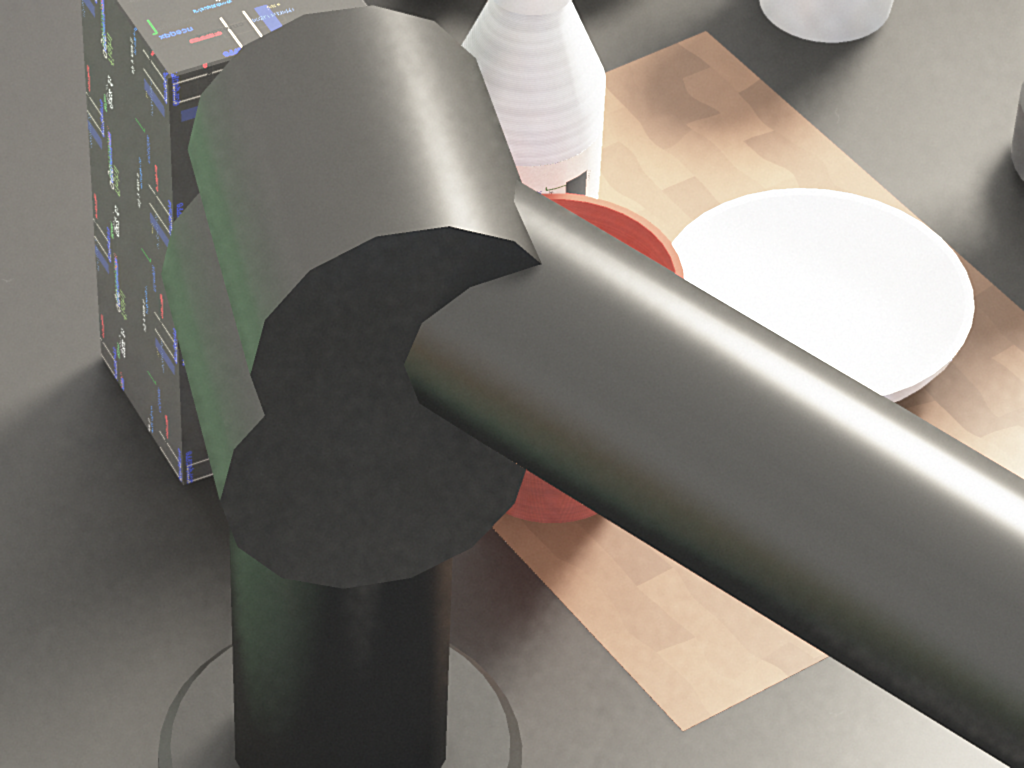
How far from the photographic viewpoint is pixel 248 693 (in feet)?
3.727

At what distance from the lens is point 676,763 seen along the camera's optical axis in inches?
48.18

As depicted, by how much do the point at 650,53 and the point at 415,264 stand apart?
52.5 cm

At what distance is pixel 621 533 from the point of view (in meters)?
1.298

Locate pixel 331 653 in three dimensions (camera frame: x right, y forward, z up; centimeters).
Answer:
(-5.3, 110.2, -7.9)

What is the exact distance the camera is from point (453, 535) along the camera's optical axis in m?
1.057

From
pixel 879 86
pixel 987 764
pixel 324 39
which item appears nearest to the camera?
pixel 324 39

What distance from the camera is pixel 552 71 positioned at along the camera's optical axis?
126.4 cm

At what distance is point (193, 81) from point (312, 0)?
52 mm

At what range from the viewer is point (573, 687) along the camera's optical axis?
124.6 cm

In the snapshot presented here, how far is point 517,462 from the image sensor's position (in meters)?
1.008

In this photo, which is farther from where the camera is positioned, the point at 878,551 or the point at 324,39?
the point at 324,39

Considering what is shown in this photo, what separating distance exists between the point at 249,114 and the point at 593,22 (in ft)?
1.628

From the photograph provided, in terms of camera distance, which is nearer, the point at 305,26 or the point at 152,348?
the point at 305,26

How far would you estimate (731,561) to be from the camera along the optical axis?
3.204 ft

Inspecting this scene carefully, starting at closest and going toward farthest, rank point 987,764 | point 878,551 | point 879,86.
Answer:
point 878,551 → point 987,764 → point 879,86

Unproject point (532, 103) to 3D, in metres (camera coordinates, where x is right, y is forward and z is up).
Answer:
(0.007, 1.266, 0.095)

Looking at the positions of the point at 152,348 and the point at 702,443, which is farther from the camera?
the point at 152,348

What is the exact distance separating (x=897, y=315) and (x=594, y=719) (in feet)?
0.738

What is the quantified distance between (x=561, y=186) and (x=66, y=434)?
0.197m

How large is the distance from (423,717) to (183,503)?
0.194 m

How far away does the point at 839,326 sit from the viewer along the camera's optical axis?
137.3 centimetres

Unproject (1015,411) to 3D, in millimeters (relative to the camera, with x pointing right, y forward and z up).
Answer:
(181, 1349, -10)
